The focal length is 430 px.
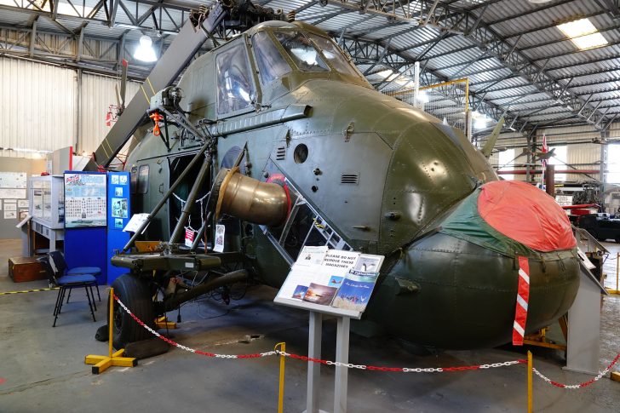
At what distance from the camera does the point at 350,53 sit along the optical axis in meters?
22.1

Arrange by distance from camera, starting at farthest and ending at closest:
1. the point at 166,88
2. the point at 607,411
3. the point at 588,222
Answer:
the point at 588,222
the point at 166,88
the point at 607,411

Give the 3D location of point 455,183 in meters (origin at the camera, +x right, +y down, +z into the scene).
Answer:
(1.31, -0.21, 3.89)

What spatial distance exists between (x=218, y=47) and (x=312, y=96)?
242cm

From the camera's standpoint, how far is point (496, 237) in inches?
135

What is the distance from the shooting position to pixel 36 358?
5258 millimetres

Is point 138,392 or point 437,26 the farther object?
point 437,26

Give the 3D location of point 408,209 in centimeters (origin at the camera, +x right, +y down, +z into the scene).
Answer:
(87, 3, 380)

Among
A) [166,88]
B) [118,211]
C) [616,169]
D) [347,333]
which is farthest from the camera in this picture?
[616,169]

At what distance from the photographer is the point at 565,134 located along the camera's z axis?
115 feet

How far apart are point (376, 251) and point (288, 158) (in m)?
1.56

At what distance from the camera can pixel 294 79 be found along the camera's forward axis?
524 cm

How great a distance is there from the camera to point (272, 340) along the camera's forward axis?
5.98m

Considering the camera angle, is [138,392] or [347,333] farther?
[138,392]

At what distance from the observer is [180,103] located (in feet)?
23.7

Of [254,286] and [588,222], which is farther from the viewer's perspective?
[588,222]

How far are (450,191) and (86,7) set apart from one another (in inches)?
710

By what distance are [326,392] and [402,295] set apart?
1487 mm

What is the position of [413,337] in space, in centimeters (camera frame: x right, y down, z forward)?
(90, 114, 375)

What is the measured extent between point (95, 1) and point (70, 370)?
52.6 ft

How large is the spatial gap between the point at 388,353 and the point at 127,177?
644 cm

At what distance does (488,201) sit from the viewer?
3602mm

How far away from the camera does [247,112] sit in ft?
18.4
